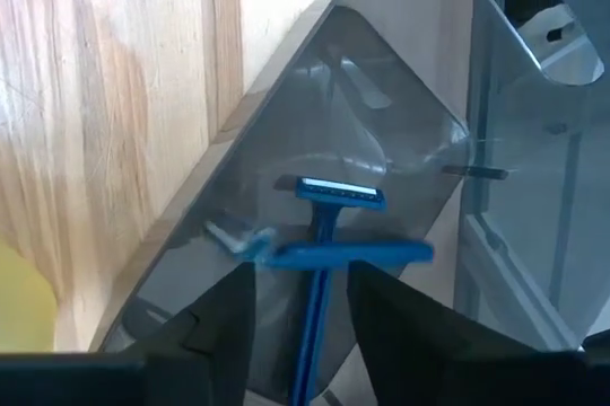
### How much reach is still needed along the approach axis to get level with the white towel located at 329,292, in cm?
I can't answer that: there isn't a white towel in the photo.

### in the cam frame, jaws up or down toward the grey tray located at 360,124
It's up.

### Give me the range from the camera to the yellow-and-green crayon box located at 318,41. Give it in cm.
The camera can't see the yellow-and-green crayon box from here.

